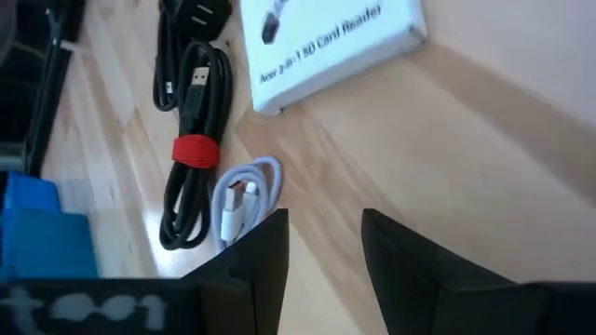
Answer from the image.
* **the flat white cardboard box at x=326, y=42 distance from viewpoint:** 5 inches
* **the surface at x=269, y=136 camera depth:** 7 inches
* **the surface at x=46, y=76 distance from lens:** 21 inches
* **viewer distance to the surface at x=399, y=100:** 5 inches
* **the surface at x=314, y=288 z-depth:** 6 inches
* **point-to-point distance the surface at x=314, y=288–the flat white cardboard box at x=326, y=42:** 4 inches
